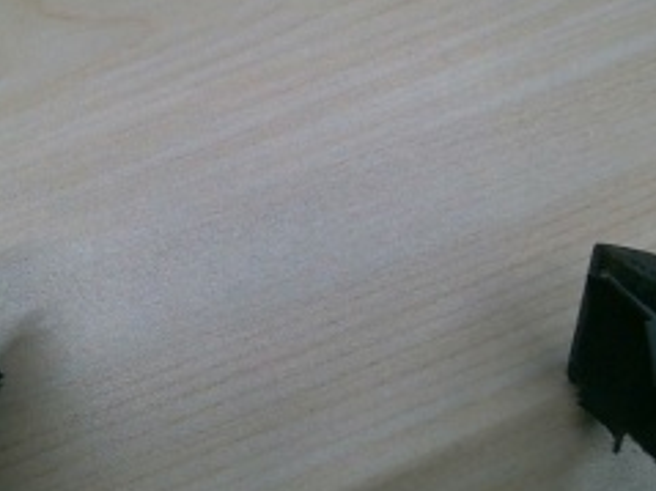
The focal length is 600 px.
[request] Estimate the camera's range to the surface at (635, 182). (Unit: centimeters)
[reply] Somewhere near 12.3 cm.
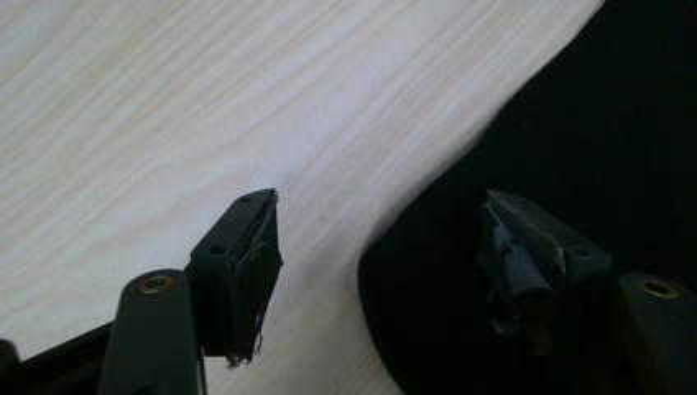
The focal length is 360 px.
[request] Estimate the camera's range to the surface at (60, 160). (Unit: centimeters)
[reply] Somewhere near 14.0 cm.
